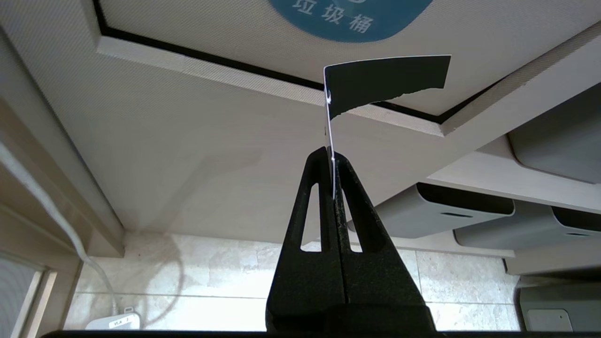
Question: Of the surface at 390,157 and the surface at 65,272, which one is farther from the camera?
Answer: the surface at 65,272

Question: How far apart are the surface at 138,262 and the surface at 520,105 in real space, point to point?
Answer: 71.0 cm

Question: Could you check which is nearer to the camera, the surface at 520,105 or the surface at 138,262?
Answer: the surface at 520,105

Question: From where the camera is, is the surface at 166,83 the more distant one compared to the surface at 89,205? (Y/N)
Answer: N

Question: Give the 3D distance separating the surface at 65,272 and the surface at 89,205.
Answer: 22.4 cm

